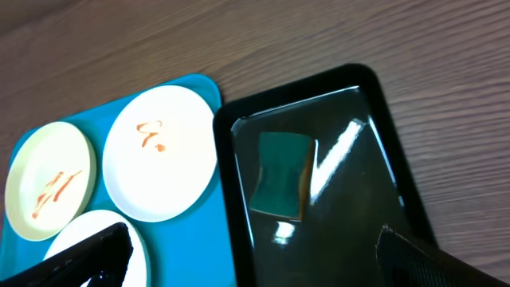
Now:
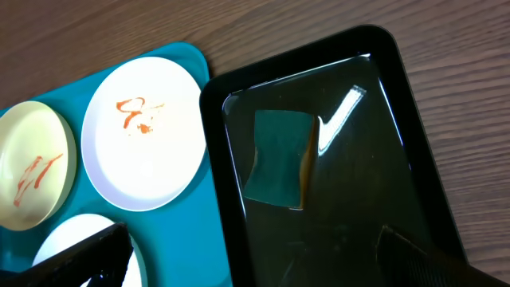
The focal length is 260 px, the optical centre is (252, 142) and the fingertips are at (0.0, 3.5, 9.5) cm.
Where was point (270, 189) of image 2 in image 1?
[272, 201]
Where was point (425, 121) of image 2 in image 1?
[406, 144]
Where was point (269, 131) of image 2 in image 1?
[272, 151]
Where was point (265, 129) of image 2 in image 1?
[269, 149]
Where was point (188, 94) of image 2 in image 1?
[201, 118]
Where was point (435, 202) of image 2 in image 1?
[417, 213]
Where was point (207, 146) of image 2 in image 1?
[218, 163]
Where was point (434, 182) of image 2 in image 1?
[414, 194]
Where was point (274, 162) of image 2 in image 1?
[276, 177]
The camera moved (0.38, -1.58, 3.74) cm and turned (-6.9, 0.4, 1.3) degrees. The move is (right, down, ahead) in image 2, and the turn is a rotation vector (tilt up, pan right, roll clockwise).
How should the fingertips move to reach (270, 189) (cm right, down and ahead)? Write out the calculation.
Match in image 1: (272, 201)
Lens distortion: small
With the camera's turn undone = (272, 201) rotated by (6.9, -0.4, -1.3) degrees = (271, 168)
Shift in y = 168 - 189 = -21 px
Pixels from centre = 168 - 142 = 26 px
Depth = (focal length · move down - pixels from centre · move ahead) / shift = (260 · (-1.58) - 26 · 3.74) / (-21) = (-410.8 - 97.24) / (-21) = -508.04 / (-21) = 24.2 cm
Right of the camera = (x - centre x) · depth / focal length = (270 - 252) · 24.2 / 260 = 1.7 cm
Down from the camera = (y - centre y) · depth / focal length = (189 - 142) · 24.2 / 260 = 4.4 cm
From the fingertips = (right, down, depth) - fingertips = (1.7, 4.4, 24.2) - (0.0, 3.5, 9.5) = (1.7, 0.9, 14.7) cm
Between the fingers? no
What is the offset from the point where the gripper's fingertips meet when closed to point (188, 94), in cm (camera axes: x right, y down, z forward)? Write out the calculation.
Match in image 1: (201, 118)
Lens distortion: small
With the camera's turn undone = (201, 118) rotated by (6.9, -0.4, -1.3) degrees = (197, 87)
Shift in x = 197 - 188 = 9 px, too small to triangulate
Depth by eye ≈ 31.2 cm
Right of the camera = (x - centre x) · depth / focal length = (188 - 252) · 31.2 / 260 = -7.7 cm
Down from the camera = (y - centre y) · depth / focal length = (94 - 142) · 31.2 / 260 = -5.8 cm
From the fingertips = (right, down, depth) - fingertips = (-7.7, -5.8, 31.2) - (0.0, 3.5, 9.5) = (-7.7, -9.3, 21.7) cm
Between the fingers? no
